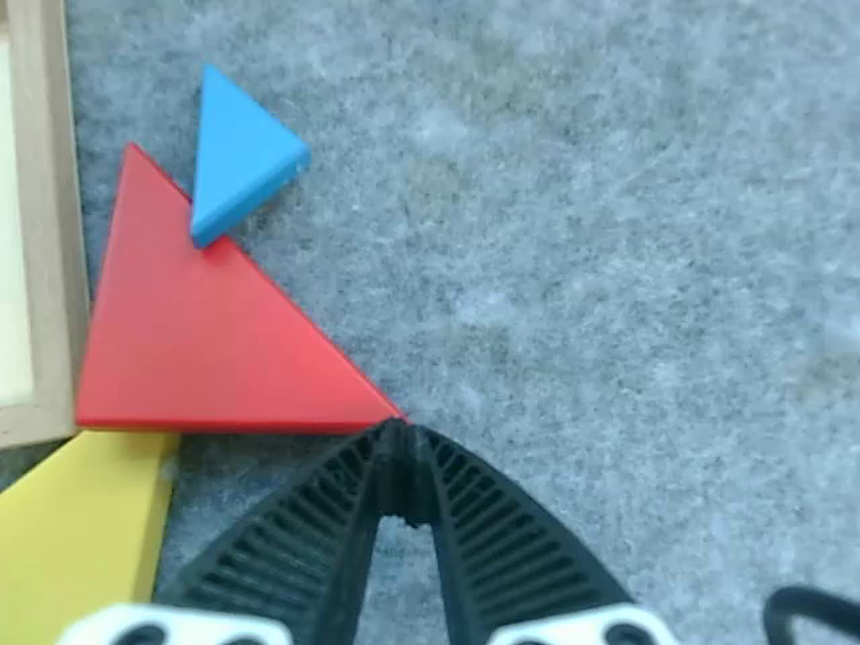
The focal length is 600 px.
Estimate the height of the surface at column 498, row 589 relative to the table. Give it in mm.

46

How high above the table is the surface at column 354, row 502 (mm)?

35

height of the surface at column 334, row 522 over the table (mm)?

39

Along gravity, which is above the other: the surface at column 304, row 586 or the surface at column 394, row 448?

surface at column 304, row 586

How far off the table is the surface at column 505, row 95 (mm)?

0

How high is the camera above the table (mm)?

134

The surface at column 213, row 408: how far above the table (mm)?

16

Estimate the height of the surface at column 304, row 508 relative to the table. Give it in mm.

39

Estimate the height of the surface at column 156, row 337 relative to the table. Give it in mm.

15

